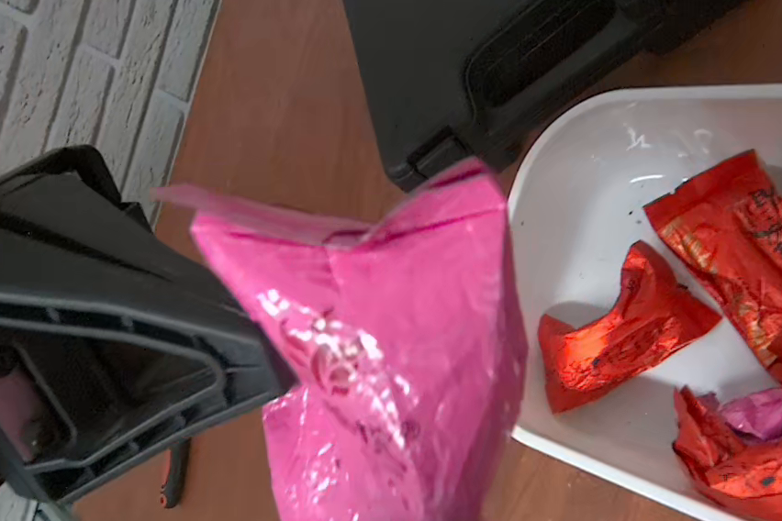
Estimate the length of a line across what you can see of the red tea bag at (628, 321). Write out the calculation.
True span ≈ 8.1 cm
Edges: (546, 387), (677, 282)
Span in pixels = √((677 - 546)² + (387 - 282)²) = 168 px
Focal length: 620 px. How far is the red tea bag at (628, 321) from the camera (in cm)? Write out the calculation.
Depth = focal length × true span / span in pixels = 620 × 8.1 / 168 = 29.9 cm
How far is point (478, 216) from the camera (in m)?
0.093
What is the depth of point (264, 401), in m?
0.129
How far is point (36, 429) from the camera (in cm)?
15.1
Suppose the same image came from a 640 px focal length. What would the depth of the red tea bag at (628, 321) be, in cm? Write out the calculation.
Depth = focal length × true span / span in pixels = 640 × 8.1 / 168 = 30.9 cm
